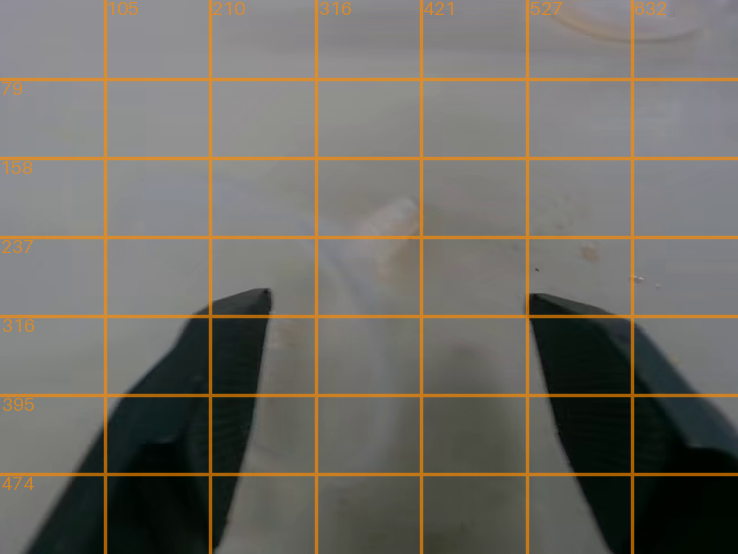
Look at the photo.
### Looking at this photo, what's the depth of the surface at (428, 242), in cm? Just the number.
13.9

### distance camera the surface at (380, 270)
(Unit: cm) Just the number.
13.0

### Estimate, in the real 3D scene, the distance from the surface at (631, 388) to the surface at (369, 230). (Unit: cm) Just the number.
8.8

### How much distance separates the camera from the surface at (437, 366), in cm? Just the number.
10.5

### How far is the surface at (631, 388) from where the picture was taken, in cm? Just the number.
6.5

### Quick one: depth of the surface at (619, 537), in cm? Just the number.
6.8

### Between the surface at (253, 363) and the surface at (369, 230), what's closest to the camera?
surface at (253, 363)

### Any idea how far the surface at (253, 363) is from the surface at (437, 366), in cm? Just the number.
4.2

